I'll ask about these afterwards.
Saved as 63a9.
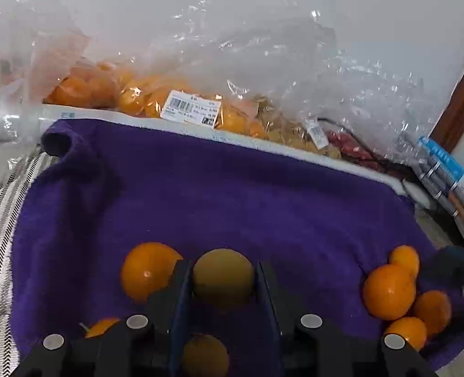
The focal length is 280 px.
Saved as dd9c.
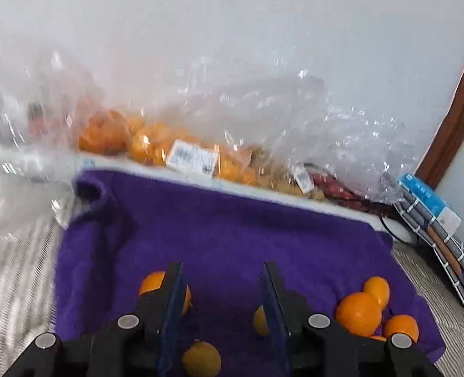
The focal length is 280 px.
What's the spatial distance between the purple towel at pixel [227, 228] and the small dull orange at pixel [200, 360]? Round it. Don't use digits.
fifteen centimetres

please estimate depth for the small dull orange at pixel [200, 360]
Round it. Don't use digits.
fourteen centimetres

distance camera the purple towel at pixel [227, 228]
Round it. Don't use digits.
twenty-eight centimetres

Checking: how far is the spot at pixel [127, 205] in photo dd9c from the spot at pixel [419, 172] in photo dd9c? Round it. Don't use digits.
seventy-four centimetres

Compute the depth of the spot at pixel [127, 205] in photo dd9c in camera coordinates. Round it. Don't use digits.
twenty-three centimetres

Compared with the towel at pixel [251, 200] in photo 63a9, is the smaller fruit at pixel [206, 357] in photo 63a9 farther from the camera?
no

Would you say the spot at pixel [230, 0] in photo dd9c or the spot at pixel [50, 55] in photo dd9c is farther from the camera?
the spot at pixel [230, 0] in photo dd9c

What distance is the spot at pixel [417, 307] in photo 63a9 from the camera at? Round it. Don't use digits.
eighteen centimetres

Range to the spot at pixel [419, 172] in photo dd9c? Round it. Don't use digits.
sixty-four centimetres

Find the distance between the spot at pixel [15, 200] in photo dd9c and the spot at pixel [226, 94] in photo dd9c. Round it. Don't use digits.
thirty-one centimetres

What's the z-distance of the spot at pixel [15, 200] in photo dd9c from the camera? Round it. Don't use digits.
twenty centimetres

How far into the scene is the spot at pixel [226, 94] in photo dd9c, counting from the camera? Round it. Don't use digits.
thirty-nine centimetres

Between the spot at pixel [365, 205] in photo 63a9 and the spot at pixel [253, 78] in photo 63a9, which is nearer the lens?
the spot at pixel [365, 205] in photo 63a9

